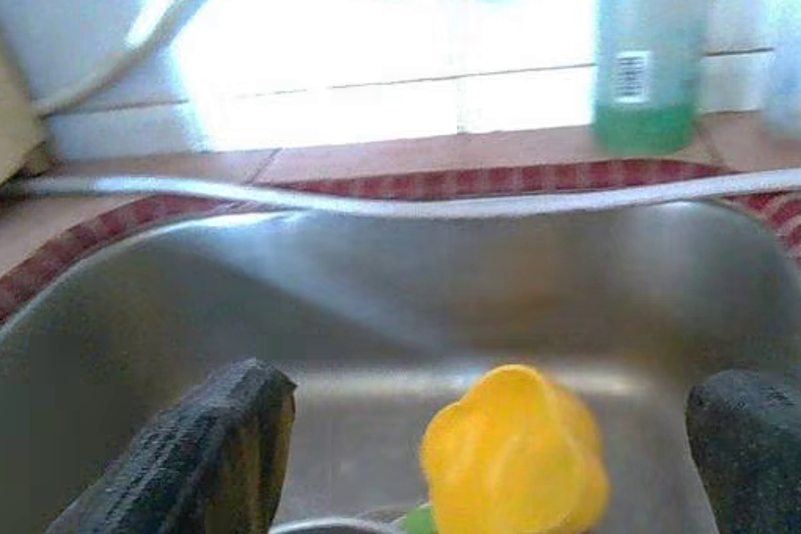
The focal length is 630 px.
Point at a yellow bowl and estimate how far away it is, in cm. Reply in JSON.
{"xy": [512, 465], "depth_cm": 32.2}
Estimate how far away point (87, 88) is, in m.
0.441
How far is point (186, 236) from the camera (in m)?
0.403
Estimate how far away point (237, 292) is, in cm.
42.2
